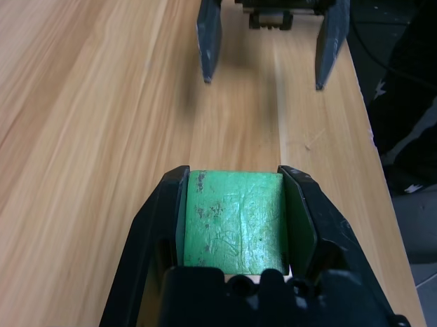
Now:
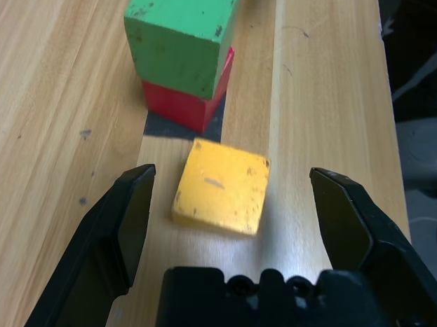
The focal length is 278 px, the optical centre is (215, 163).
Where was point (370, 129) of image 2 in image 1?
[377, 236]
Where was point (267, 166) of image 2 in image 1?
hidden
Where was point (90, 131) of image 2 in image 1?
hidden
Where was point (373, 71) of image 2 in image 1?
[371, 177]
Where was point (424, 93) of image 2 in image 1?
[428, 147]
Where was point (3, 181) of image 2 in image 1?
[55, 318]
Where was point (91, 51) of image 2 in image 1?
[125, 183]
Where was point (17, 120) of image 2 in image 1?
[66, 255]
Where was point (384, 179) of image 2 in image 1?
[398, 288]
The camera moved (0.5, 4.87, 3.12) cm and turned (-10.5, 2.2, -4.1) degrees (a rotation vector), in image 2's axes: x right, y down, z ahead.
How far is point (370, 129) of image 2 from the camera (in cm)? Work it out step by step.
Match in image 1: (377, 236)
Lens distortion: small
With the camera's turn undone = (377, 236) rotated by (10.5, -2.2, 4.1) degrees = (354, 193)
Disparity in y = 193 - 129 = 64 px
Pixels from centre = 193 - 163 = 30 px
Depth = (focal length × move down - pixels from centre × move ahead) / disparity = (278 × 4.87 - 30 × 3.12) / 64 = (1353.86 - 93.6) / 64 = 1260.26 / 64 = 19.7 cm
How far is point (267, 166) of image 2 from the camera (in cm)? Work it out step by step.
Match in image 1: hidden, so can't triangulate
Depth ≈ 13.3 cm
